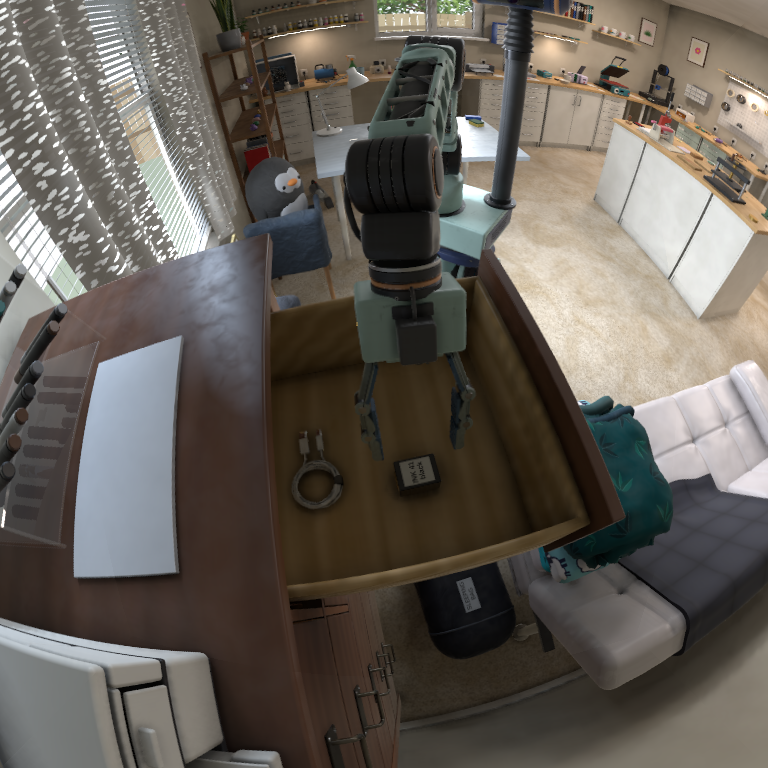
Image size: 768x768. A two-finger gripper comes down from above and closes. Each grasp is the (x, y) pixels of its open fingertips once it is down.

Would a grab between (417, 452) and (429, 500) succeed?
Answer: Yes

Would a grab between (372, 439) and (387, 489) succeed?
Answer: No

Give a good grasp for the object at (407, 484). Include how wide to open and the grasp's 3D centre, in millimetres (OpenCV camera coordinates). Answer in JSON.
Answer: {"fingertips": [[385, 468], [448, 485]], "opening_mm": 90, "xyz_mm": [45, 127, 496]}

